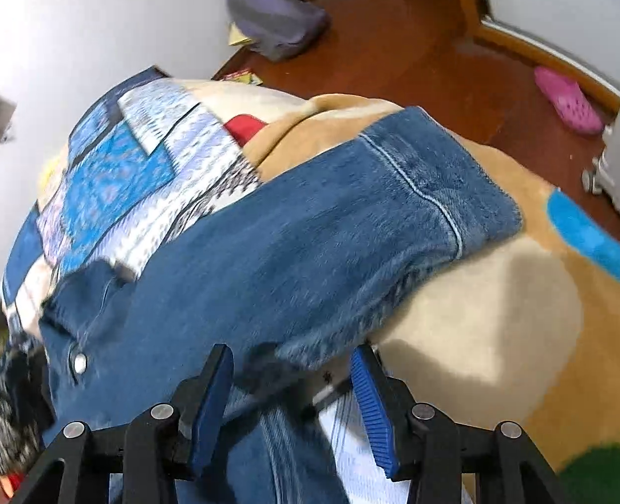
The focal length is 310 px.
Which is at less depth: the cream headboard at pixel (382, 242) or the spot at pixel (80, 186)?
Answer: not visible
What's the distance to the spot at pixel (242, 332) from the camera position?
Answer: 140 millimeters
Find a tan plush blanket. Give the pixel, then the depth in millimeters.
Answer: (497, 327), 114 millimeters
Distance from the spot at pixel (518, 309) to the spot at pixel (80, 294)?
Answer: 385 millimeters
